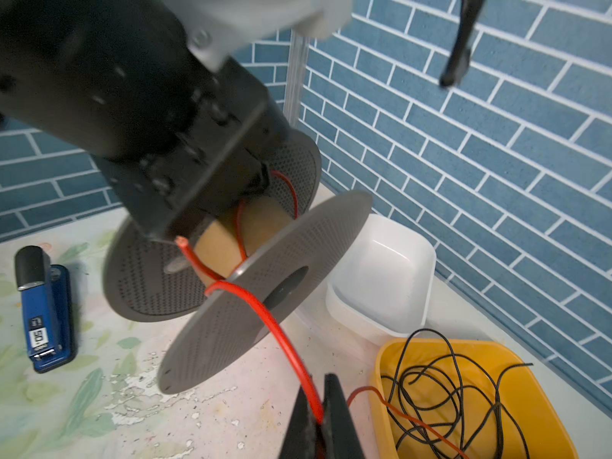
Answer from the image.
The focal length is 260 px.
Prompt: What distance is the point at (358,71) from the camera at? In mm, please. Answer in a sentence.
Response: The point at (358,71) sits 569 mm from the camera.

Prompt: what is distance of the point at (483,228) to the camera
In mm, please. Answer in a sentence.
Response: Seen from the camera, the point at (483,228) lies at a depth of 482 mm.

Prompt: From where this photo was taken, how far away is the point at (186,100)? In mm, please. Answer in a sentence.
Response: The camera sees the point at (186,100) at a depth of 96 mm.

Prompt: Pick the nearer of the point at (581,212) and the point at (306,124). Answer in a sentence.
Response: Looking at the point at (581,212) and the point at (306,124), the camera sits closer to the point at (581,212).

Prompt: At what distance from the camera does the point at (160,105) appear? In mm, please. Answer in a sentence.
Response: The point at (160,105) has a depth from the camera of 89 mm.

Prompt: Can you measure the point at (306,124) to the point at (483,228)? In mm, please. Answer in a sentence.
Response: Measured in 3D, the distance from the point at (306,124) to the point at (483,228) is 499 mm.

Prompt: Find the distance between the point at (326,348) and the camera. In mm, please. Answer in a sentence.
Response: Along the camera's viewing axis, the point at (326,348) is 394 mm out.

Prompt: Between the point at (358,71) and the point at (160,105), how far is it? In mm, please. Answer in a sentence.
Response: The Euclidean distance from the point at (160,105) to the point at (358,71) measures 580 mm.

